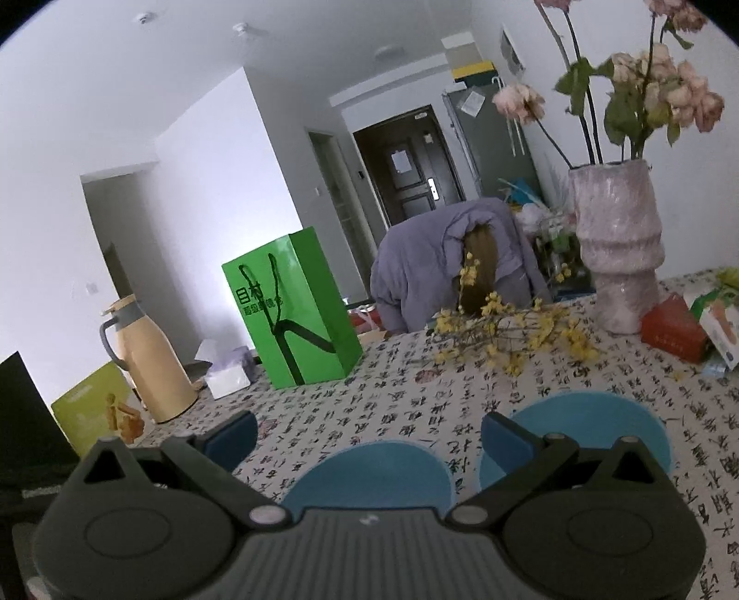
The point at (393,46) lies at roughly 290 centimeters from the camera.
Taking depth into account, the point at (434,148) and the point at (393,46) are 170 centimeters apart.
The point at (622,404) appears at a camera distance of 23 centimeters.
